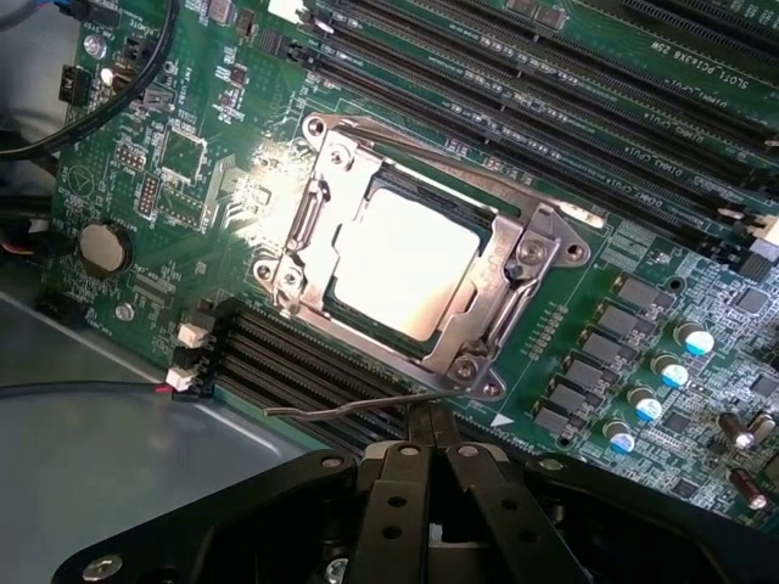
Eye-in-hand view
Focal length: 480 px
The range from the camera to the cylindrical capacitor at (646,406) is 15.4 cm.
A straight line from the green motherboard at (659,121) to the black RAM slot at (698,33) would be 2.3 cm long.
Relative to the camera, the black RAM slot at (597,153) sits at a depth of 14.1 cm.
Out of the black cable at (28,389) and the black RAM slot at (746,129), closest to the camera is the black RAM slot.
